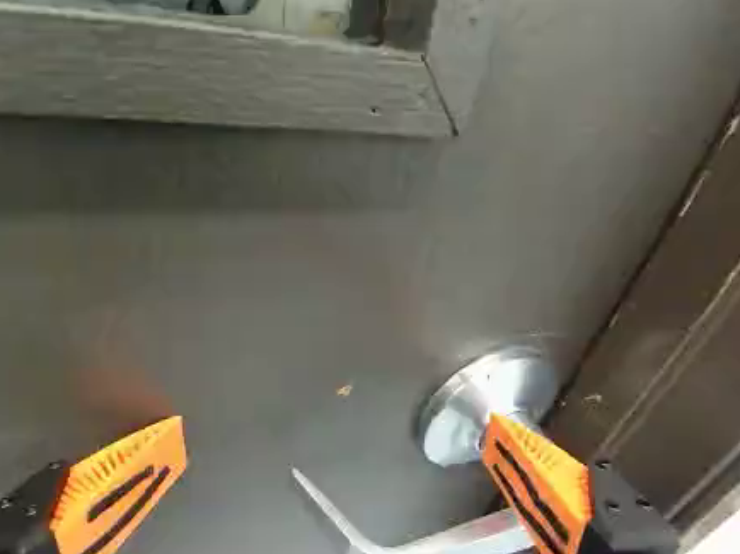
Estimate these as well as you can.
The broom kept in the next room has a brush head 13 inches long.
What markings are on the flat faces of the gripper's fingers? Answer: Each finger has dark stripes running along its face.
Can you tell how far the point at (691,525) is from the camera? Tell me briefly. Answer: 21.2 centimeters from the camera.
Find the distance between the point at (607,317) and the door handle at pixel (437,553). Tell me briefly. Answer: Somewhere around 15.9 centimeters.
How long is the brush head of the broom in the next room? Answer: The broom's brush head is 13 inches long.
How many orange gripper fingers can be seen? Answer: Two fingers
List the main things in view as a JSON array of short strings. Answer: ["grey door", "silver lever handle", "window frame", "brown door frame", "orange gripper fingers"]
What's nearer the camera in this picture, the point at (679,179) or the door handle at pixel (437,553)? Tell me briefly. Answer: The door handle at pixel (437,553) sits closer.
